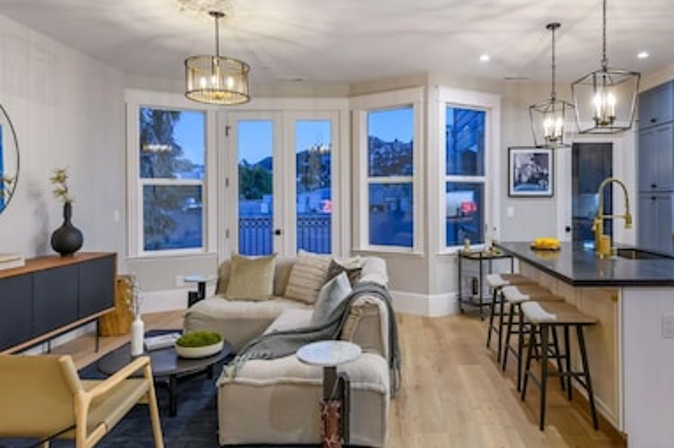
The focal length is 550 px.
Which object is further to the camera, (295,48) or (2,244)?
(295,48)

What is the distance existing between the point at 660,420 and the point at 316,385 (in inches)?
70.0

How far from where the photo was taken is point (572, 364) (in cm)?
406

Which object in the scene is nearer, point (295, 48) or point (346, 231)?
point (295, 48)

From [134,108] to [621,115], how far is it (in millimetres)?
5926

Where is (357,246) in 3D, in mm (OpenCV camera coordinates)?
(233, 285, 6883)

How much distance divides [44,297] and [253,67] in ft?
10.9

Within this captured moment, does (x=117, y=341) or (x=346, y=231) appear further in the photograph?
(x=346, y=231)

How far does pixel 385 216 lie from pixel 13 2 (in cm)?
442

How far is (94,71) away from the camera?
5.66m

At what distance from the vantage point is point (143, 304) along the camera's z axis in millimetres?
6203

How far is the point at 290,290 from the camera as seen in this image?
16.0 ft

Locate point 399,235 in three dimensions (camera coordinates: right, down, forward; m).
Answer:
(0.74, 0.15, 6.77)

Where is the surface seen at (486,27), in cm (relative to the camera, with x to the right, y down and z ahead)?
(126, -168, 492)

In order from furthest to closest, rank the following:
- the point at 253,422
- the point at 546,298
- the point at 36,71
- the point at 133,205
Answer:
the point at 133,205 → the point at 36,71 → the point at 546,298 → the point at 253,422

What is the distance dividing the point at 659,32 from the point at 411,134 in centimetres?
252

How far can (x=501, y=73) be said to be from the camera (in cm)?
662

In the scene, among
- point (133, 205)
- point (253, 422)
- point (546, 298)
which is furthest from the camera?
point (133, 205)

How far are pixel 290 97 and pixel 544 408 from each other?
483 cm

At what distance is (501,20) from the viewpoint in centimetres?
474

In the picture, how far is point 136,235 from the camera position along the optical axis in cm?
628

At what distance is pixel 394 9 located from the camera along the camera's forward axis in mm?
4426

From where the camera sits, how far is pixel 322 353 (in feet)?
8.73
